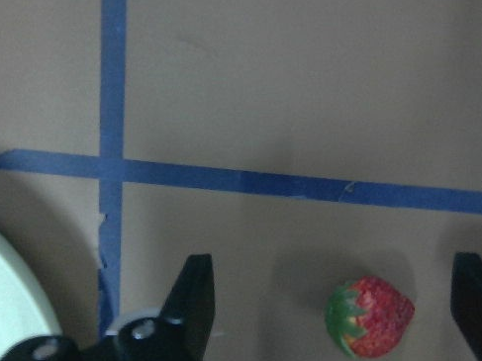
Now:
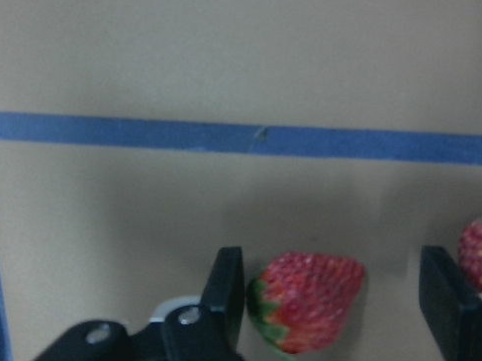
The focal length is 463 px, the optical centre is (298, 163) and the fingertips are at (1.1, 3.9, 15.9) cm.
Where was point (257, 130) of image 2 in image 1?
[347, 184]
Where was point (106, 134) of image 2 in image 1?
[225, 182]
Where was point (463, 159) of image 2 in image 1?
out of view
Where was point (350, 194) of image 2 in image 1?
[416, 234]
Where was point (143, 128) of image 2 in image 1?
[256, 178]
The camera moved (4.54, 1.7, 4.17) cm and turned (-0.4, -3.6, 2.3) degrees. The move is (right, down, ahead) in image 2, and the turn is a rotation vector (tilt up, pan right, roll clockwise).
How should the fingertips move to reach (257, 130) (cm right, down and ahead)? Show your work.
Match in image 1: (347, 184)
Lens distortion: small
With the camera's turn undone = (347, 184) rotated by (0.4, 3.6, -2.3) degrees = (377, 178)
Shift in x = 377 - 257 = 120 px
Pixels from centre = 377 - 298 = 79 px
Depth = (focal length * move right - pixels from centre * move ahead) / shift = (463 * 4.54 - 79 * 4.17) / 120 = (2102.02 - 329.43) / 120 = 1772.59 / 120 = 14.8 cm
Right of the camera = (x - centre x) * depth / focal length = (257 - 298) * 14.8 / 463 = -1.3 cm
Down from the camera = (y - centre y) * depth / focal length = (130 - 163) * 14.8 / 463 = -1.1 cm
Offset = (right, down, depth) - fingertips = (-1.3, -1.1, 14.8) - (1.1, 3.9, 15.9) = (-2.4, -5.0, -1.1) cm
Would the fingertips close on that exact spot? no
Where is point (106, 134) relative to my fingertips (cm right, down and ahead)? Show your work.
Match in image 1: (225, 182)
Lens distortion: small
With the camera's turn undone = (225, 182) rotated by (0.4, 3.6, -2.3) degrees = (255, 181)
Shift in x = 255 - 106 = 149 px
Pixels from centre = 255 - 298 = -43 px
Depth = (focal length * move right - pixels from centre * move ahead) / shift = (463 * 4.54 - (-43) * 4.17) / 149 = (2102.02 - (-179.31)) / 149 = 2281.33 / 149 = 15.3 cm
Right of the camera = (x - centre x) * depth / focal length = (106 - 298) * 15.3 / 463 = -6.3 cm
Down from the camera = (y - centre y) * depth / focal length = (134 - 163) * 15.3 / 463 = -1.0 cm
Offset = (right, down, depth) - fingertips = (-6.3, -1.0, 15.3) - (1.1, 3.9, 15.9) = (-7.4, -4.9, -0.6) cm
Would the fingertips close on that exact spot? no
